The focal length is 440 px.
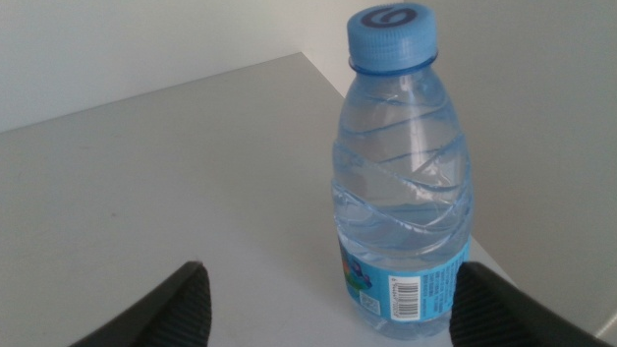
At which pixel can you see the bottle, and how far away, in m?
(406, 173), 0.175 m

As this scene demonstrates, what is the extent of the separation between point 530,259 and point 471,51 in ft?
0.816

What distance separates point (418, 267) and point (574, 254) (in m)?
0.338

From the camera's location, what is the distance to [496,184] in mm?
534

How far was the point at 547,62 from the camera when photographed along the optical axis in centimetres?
41.1

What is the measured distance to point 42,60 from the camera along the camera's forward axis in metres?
0.478

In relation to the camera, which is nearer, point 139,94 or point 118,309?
point 118,309

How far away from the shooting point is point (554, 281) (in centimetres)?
49.0

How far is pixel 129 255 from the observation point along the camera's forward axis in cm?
31.6

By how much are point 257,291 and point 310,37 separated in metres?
0.381

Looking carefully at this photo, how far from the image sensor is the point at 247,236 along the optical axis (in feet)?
1.047

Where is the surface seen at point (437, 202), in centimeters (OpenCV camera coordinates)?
(5.3, 1.2, 18.1)

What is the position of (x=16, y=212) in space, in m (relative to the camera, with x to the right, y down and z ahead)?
(-0.243, 0.033, 0.371)

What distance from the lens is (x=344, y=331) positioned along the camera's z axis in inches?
9.91

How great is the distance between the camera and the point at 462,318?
0.110 metres

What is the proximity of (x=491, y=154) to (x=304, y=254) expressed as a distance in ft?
1.070

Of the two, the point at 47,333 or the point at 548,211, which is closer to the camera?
the point at 47,333

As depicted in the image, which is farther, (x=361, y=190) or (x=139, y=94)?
(x=139, y=94)
